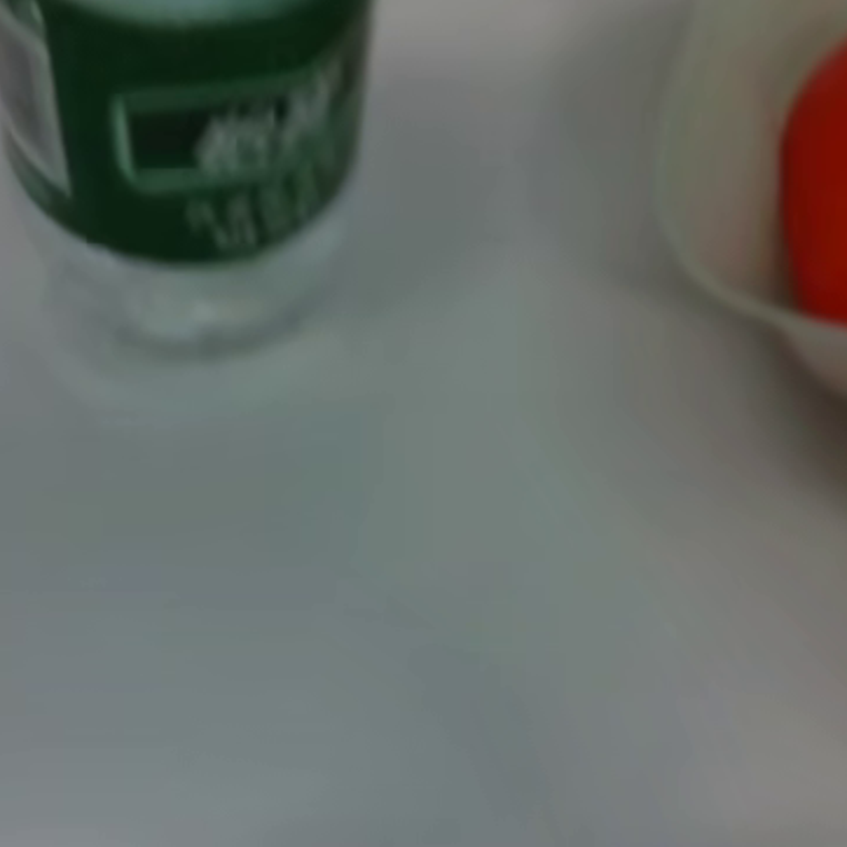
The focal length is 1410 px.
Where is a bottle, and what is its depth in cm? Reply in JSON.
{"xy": [178, 83], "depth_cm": 19.0}
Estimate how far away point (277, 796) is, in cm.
22.2
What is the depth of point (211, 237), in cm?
22.2
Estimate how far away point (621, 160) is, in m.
0.280
